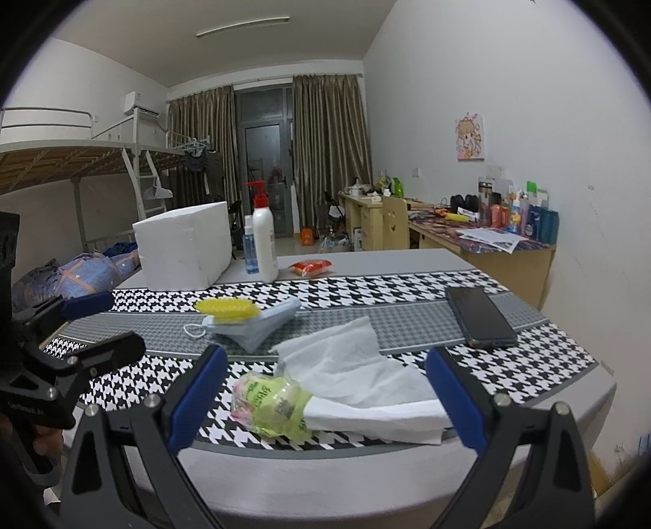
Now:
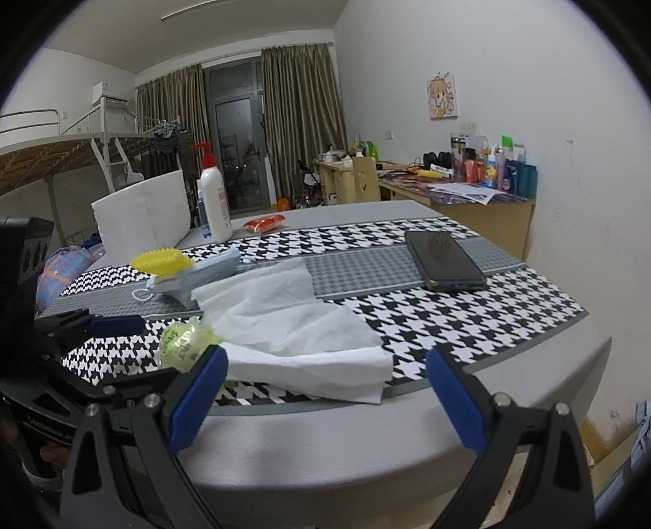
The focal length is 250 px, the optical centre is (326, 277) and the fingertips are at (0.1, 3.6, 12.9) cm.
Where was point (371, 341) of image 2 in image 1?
[431, 395]
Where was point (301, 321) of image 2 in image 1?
[375, 378]
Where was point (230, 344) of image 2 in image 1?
[314, 397]
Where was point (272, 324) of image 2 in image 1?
[353, 380]
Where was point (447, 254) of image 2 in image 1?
[483, 312]
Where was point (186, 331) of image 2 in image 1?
[282, 388]
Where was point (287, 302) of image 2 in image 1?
[361, 360]
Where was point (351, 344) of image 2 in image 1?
[417, 398]
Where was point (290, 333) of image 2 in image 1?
[369, 389]
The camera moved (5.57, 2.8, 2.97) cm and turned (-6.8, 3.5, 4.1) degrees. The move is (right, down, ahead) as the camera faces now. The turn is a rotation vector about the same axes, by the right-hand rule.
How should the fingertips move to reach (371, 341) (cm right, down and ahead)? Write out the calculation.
In image 1: (431, 395)
Lens distortion: too large to triangulate
Depth by eye ≈ 17.7 cm
Right of the camera ≈ 3.3 cm
Down from the camera ≈ 4.7 cm
From the fingertips = (right, down, depth) − fingertips = (3.3, 4.7, 17.7) − (0.1, 3.6, 12.9) = (3.2, 1.1, 4.8) cm
Between the fingers? no
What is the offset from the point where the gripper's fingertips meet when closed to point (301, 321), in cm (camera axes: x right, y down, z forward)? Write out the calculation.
In image 1: (375, 378)
Lens distortion: too large to triangulate
Depth by eye ≈ 18.6 cm
Right of the camera = (x − centre x) × depth ÷ focal length = (301 − 326) × 18.6 ÷ 250 = -1.9 cm
Down from the camera = (y − centre y) × depth ÷ focal length = (321 − 277) × 18.6 ÷ 250 = 3.3 cm
From the fingertips = (right, down, depth) − fingertips = (-1.9, 3.3, 18.6) − (0.1, 3.6, 12.9) = (-2.0, -0.3, 5.7) cm
Between the fingers? no
